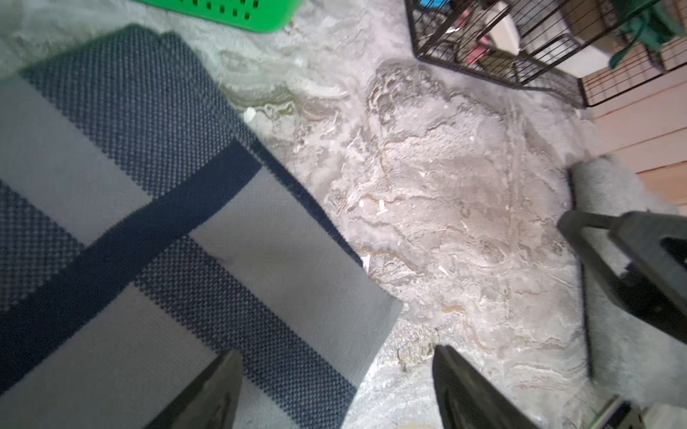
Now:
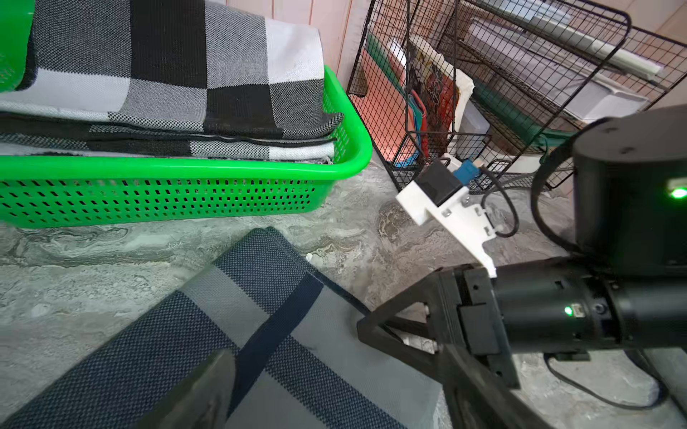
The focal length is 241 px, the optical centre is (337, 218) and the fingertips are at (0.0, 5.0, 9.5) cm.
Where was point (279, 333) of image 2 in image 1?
[168, 230]
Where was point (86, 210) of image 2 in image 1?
out of view
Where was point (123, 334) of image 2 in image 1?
out of view
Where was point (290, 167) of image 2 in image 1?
out of view
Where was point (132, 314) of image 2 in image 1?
out of view
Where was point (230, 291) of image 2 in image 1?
[59, 138]
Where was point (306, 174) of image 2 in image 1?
out of view
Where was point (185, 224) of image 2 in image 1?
out of view
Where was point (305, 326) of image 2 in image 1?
[216, 226]
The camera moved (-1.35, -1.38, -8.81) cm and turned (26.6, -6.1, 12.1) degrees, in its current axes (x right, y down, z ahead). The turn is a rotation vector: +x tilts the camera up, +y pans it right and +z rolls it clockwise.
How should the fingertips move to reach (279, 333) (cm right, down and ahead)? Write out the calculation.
Same point in image 1: (168, 230)
Lens distortion: small
Without the rotation = (168, 230) rotated by (-26.6, 6.1, -12.1) degrees = (197, 387)
Disparity in x = 197 − 279 = -82 px
Pixels from centre = 197 − 337 = -140 px
Depth = (focal length × move right − pixels from centre × move ahead) ÷ disparity = (241 × (-1.35) − (-140) × (-8.81)) ÷ (-82) = (-325.35 − 1233.4) ÷ (-82) = -1558.75 ÷ (-82) = 19.0 cm
Right of the camera ≈ -4.6 cm
Down from the camera ≈ 8.5 cm
From the fingertips = (right, down, depth) − fingertips = (-4.6, 8.5, 19.0) − (0.0, 5.0, 9.5) = (-4.6, 3.5, 9.5) cm
Between the fingers? no
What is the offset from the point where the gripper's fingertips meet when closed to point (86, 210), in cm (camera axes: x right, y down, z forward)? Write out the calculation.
Same point in image 1: out of view, so can't triangulate
Estimated depth ≈ 20.0 cm
Right of the camera = (x − centre x) × depth ÷ focal length = (86 − 337) × 20.0 ÷ 241 = -20.8 cm
Down from the camera = (y − centre y) × depth ÷ focal length = (210 − 218) × 20.0 ÷ 241 = -0.7 cm
From the fingertips = (right, down, depth) − fingertips = (-20.8, -0.7, 20.0) − (0.0, 5.0, 9.5) = (-20.8, -5.7, 10.5) cm
Between the fingers? no
